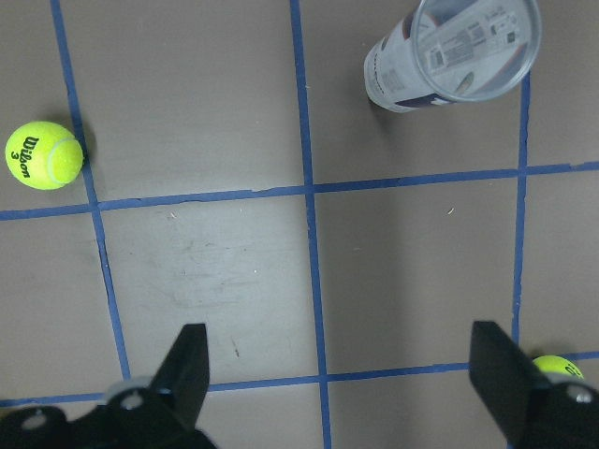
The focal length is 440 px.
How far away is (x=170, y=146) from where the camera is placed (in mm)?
470

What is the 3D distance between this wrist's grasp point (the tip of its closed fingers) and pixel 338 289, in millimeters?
360

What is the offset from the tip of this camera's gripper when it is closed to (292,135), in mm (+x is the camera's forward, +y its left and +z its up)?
(313, 27, 133)

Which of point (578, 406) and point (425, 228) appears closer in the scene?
point (578, 406)

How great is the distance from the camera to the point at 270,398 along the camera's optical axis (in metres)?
0.547

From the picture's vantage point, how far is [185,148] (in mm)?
471

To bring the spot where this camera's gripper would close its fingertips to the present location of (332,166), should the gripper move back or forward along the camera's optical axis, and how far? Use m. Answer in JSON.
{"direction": "forward", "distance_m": 0.322}

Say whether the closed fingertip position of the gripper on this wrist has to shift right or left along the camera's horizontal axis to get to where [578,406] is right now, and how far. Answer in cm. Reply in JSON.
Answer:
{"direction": "right", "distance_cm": 4.7}

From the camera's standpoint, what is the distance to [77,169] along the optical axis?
1.455ft

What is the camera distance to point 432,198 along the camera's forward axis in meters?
0.494

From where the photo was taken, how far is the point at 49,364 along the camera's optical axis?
52.6 cm

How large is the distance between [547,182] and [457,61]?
237 mm

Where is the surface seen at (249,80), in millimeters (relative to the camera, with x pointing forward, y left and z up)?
(457, 60, 148)

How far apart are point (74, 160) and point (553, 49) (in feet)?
1.667

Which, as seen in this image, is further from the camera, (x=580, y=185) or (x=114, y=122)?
(x=580, y=185)

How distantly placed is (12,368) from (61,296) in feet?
0.379

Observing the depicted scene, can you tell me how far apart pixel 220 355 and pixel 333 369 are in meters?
0.140

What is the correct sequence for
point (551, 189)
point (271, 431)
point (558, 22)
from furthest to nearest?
point (271, 431), point (551, 189), point (558, 22)

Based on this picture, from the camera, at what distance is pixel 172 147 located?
1.544 ft

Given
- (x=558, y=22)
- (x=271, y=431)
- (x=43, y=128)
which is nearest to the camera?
(x=43, y=128)

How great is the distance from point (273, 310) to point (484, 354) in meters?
0.403

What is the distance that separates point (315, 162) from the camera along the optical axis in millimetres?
479

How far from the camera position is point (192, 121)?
1.525ft

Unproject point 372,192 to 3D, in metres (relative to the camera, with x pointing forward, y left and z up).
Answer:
(0.490, -0.074, 0.034)

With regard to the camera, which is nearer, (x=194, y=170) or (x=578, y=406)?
(x=578, y=406)

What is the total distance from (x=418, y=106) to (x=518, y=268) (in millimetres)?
279

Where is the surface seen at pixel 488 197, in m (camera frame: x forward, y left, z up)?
(0.496, -0.205, 0.028)
